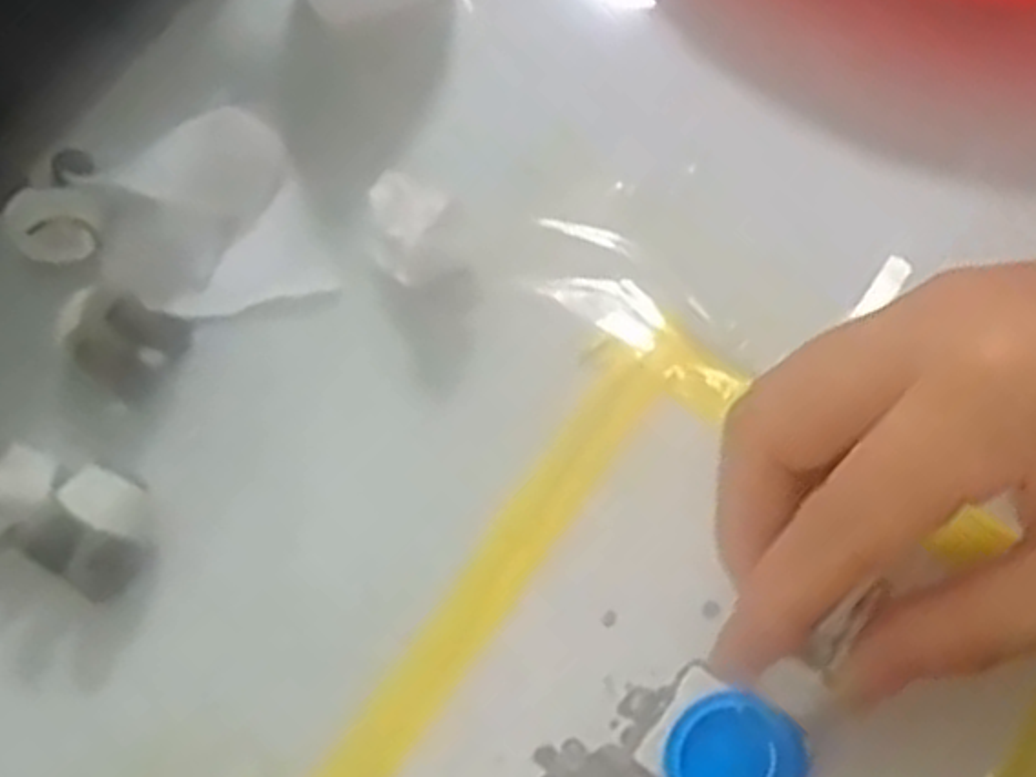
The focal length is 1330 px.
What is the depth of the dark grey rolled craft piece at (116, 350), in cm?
32.1
